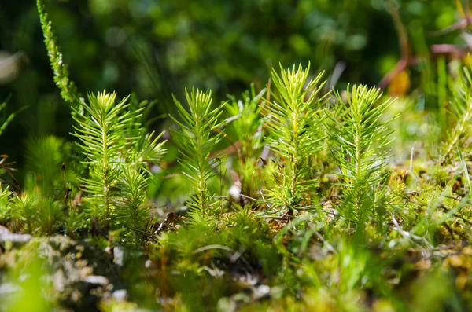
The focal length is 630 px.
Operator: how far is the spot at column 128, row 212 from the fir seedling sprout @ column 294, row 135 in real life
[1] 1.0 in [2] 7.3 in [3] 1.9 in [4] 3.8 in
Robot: 4
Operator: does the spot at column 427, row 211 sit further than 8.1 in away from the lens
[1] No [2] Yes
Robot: 2
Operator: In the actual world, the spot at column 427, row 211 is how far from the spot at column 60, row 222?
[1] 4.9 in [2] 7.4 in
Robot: 2
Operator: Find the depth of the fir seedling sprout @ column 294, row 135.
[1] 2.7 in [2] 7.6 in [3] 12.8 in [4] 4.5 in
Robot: 3
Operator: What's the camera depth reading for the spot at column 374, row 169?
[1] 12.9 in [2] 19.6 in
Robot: 1
